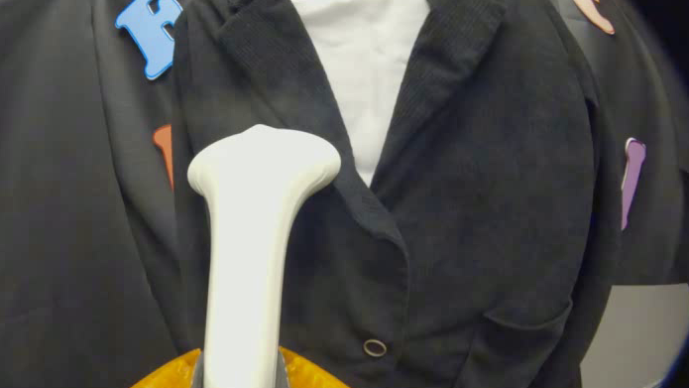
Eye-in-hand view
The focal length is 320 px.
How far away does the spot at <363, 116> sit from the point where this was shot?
9.9 inches

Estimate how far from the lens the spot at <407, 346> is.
10.1 inches

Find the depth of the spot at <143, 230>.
32.0 inches

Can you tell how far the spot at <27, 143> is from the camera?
19.0 inches

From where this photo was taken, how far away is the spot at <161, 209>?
30.2 inches

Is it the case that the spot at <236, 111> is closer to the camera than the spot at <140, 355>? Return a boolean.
true

